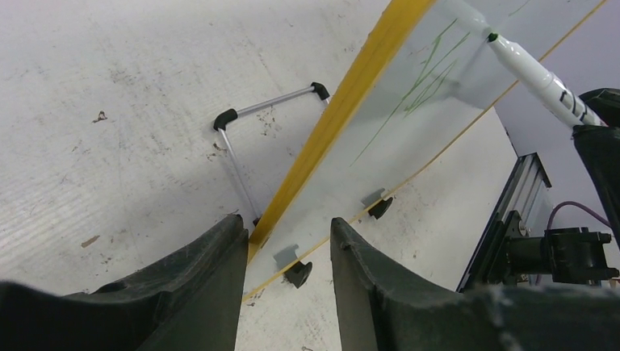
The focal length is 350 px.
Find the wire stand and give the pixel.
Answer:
[236, 173]

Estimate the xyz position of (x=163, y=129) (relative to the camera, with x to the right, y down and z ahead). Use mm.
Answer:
(-121, -38, 284)

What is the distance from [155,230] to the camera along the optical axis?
0.865ft

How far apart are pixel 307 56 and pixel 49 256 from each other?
317 millimetres

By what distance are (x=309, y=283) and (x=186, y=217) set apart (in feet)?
0.469

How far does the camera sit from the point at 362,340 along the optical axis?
7.1cm

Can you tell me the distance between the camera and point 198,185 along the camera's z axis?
293mm

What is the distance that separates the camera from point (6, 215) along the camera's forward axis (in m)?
0.209

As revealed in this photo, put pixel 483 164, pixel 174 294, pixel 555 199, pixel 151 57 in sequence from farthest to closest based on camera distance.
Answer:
pixel 555 199
pixel 483 164
pixel 151 57
pixel 174 294

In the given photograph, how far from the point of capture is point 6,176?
0.214 meters

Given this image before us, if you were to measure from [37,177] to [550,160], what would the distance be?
91.3 centimetres

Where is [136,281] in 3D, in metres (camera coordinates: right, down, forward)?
(-0.039, 0.024, 0.076)

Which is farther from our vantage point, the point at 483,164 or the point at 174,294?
the point at 483,164

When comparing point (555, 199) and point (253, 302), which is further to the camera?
point (555, 199)

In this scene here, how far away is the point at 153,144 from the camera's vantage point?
27.7 centimetres

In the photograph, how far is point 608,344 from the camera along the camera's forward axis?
30mm

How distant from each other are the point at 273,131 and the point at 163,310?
30.4cm

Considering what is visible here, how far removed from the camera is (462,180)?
585mm
